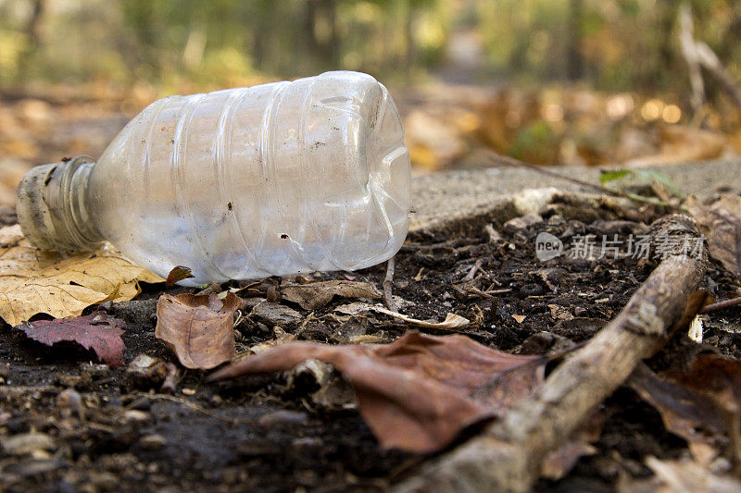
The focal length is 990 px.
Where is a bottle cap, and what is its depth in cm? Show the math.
Pixel: (50, 206)
Endpoints: (48, 165), (52, 249)
Apparent size = √((52 - 48)² + (249 - 165)²) = 84 px
Real size ≈ 3.0 cm
Distance = focal length × real size / apparent size = 990 × 3.0 / 84 = 35.4 cm
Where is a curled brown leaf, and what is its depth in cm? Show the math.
Pixel: (415, 382)
Endpoints: (218, 371), (532, 390)
Apparent size = √((532 - 218)² + (390 - 371)²) = 315 px
Real size ≈ 8.1 cm
Distance = focal length × real size / apparent size = 990 × 8.1 / 315 = 25.5 cm
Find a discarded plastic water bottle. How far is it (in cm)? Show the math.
Pixel: (239, 182)
Endpoints: (17, 207), (408, 163)
Apparent size = √((408 - 17)² + (207 - 163)²) = 393 px
Real size ≈ 14.3 cm
Distance = focal length × real size / apparent size = 990 × 14.3 / 393 = 36.0 cm
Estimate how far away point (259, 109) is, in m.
0.366
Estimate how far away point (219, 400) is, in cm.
27.5
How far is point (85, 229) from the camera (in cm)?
36.0
